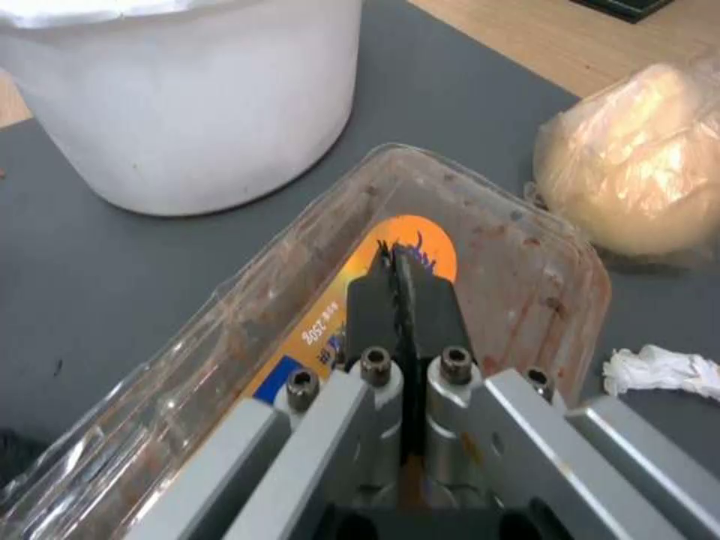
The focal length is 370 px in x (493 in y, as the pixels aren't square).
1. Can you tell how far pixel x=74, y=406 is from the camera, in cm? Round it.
15
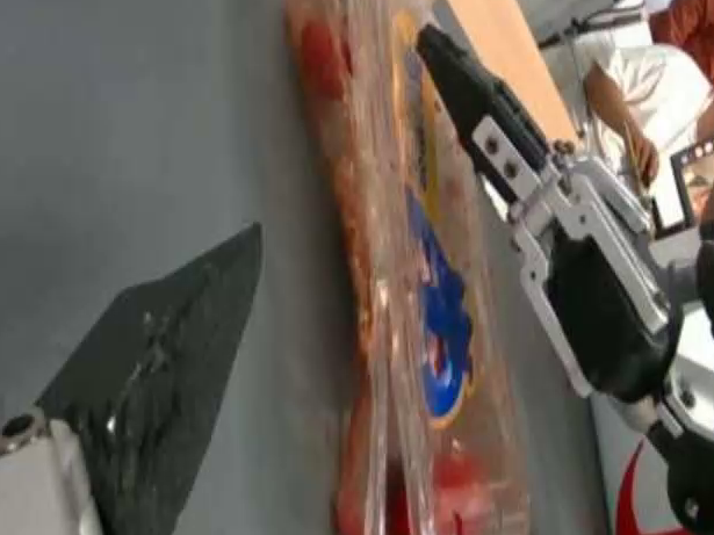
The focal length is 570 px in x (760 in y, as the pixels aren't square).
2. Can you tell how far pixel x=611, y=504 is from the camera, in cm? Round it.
41
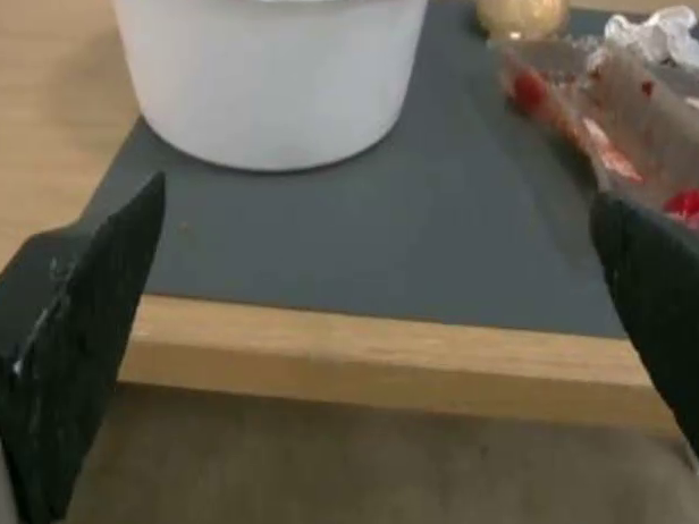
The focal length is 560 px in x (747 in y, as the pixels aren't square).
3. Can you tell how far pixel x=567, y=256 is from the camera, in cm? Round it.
30
